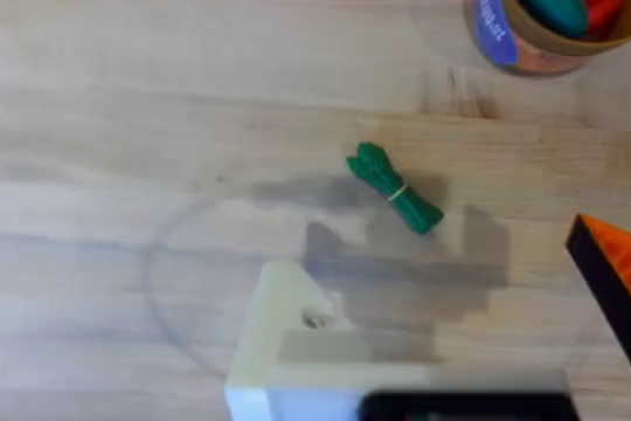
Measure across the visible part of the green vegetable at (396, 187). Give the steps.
True span ≈ 9.5 cm
Edge pixels: (357, 150), (435, 225)
Apparent span = √((435 - 357)² + (225 - 150)²) = 108 px
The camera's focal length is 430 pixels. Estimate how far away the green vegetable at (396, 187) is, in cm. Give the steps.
Distance from the camera = focal length · true span / apparent span = 430 · 9.5 / 108 = 37.8 cm
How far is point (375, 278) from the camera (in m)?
0.39
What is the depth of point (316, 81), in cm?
38.9
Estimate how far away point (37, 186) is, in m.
0.37
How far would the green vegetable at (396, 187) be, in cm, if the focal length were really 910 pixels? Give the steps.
Distance from the camera = focal length · true span / apparent span = 910 · 9.5 / 108 = 80.0 cm
